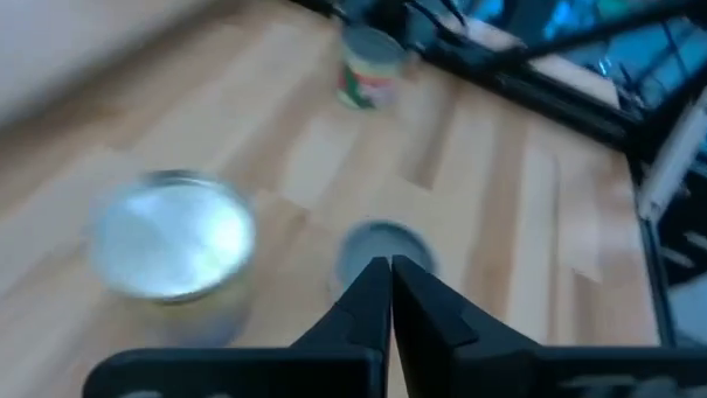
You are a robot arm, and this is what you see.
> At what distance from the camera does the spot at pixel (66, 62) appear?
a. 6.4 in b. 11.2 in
b
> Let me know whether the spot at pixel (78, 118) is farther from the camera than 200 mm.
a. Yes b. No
a
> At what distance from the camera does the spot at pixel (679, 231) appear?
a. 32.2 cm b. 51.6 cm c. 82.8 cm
b
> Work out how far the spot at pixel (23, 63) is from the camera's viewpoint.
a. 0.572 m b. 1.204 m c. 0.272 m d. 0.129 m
c
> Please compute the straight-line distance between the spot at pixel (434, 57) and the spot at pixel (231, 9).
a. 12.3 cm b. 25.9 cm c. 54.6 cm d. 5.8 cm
b
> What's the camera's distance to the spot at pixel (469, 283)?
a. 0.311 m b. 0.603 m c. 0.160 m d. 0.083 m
a
